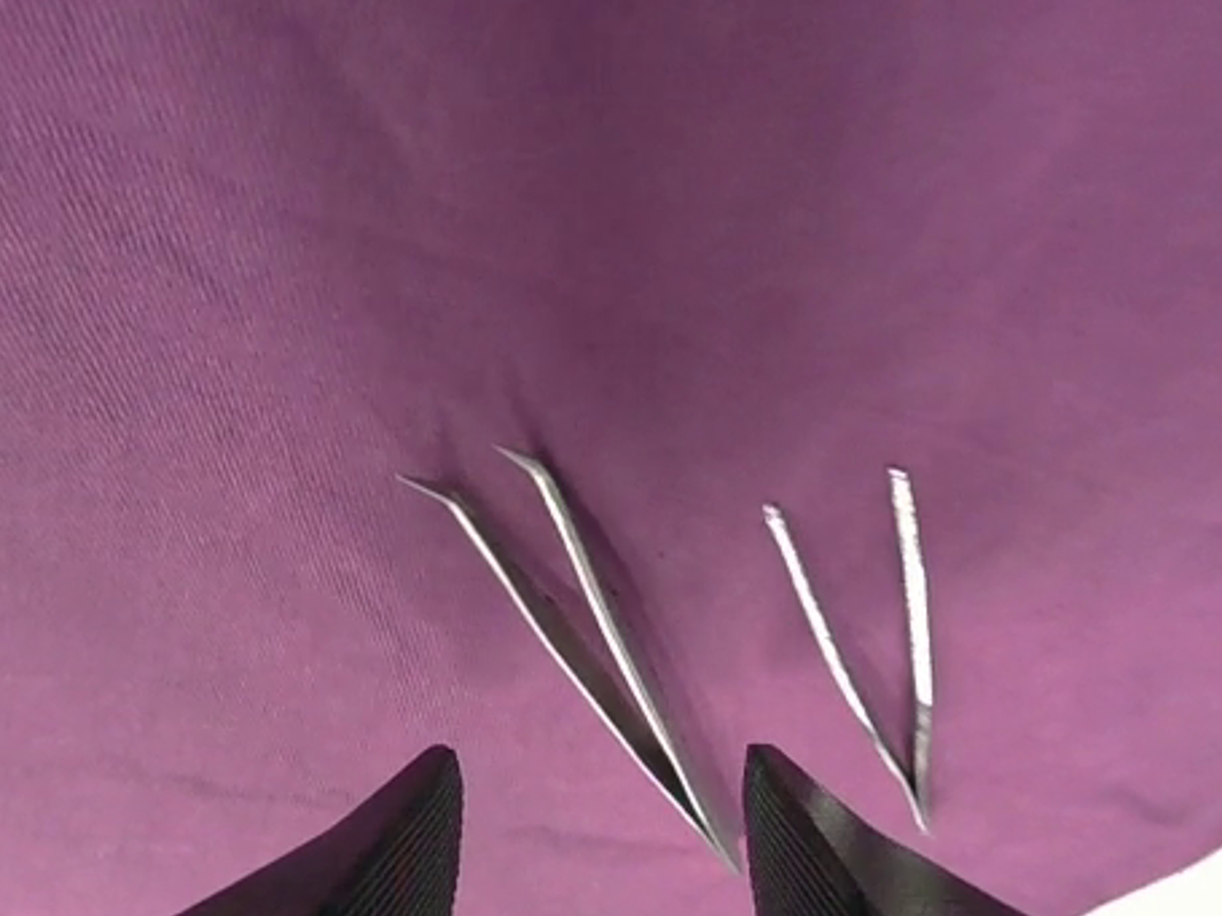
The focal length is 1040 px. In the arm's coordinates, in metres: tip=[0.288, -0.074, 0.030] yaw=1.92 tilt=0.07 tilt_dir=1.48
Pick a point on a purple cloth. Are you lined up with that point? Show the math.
Purple cloth: pixel (146, 264)
Where the gripper would land: (595, 685)
Gap right in the image: about -0.041 m
Gap up in the image: about 0.075 m
Image right, in the arm's axes = (cos(yaw), sin(yaw)) = (cos(1.92), sin(1.92)) = (-0.342, 0.940)
Image up, in the arm's axes = (-sin(yaw), cos(yaw)) = (-0.940, -0.342)
Move = gap right * image right + gap up * image up = -0.041 * (-0.342, 0.940) + 0.075 * (-0.940, -0.342) = (-0.056, -0.064) m
Goal = tip + move = (0.288, -0.074) + (-0.056, -0.064) = (0.232, -0.138) m
Distance to move = sqrt((-0.056)^2 + (-0.064)^2) = 0.085 m
Lined up (within 0.02 m)? 0.085 >= 0.02, so no
